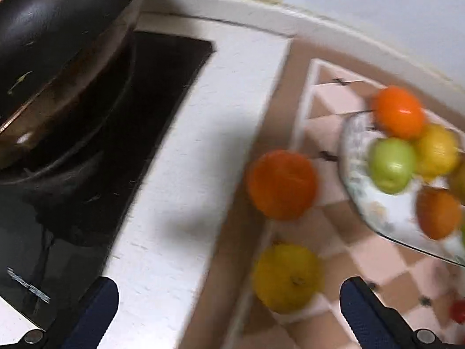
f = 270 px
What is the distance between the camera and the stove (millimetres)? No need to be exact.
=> 234
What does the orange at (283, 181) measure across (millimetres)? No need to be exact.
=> 60
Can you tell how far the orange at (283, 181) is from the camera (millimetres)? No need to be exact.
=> 211
